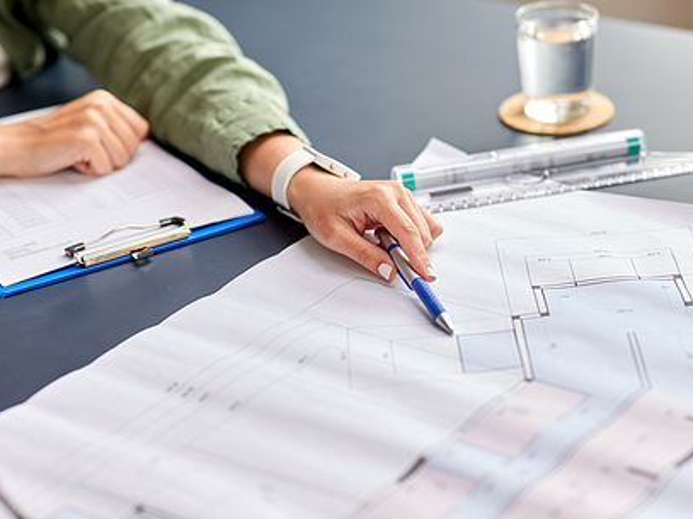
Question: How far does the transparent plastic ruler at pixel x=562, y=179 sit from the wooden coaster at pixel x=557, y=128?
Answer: 90 millimeters

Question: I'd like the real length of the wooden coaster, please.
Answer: 103 millimeters

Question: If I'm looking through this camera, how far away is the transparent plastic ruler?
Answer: 1007 millimeters

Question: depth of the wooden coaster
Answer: 1080 millimeters

